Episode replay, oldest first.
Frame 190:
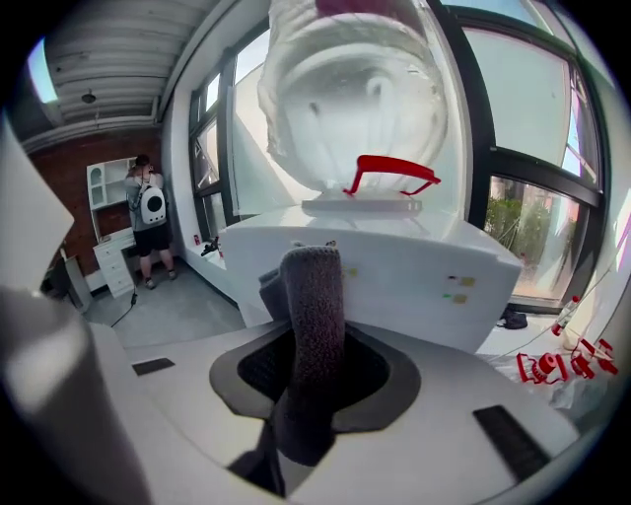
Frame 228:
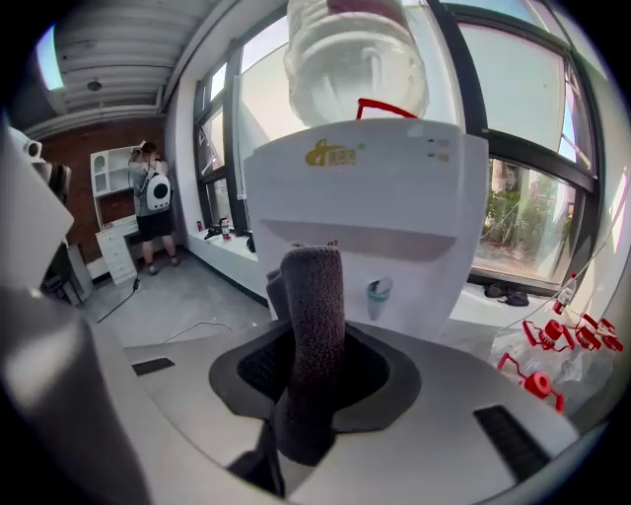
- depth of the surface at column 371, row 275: 7.0in.
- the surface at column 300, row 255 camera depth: 3.0in.
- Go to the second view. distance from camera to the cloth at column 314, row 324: 2.9in.
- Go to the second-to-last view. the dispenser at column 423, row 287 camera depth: 3.2in.
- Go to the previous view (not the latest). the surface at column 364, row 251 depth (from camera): 3.6in.
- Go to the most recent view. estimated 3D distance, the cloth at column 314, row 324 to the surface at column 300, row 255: 1.5in.
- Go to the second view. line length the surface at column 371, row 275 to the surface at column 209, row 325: 45.9in.
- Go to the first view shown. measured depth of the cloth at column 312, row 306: 2.9in.
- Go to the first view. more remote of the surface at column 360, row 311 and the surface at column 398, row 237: The surface at column 360, row 311.
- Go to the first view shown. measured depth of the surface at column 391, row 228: 3.6in.
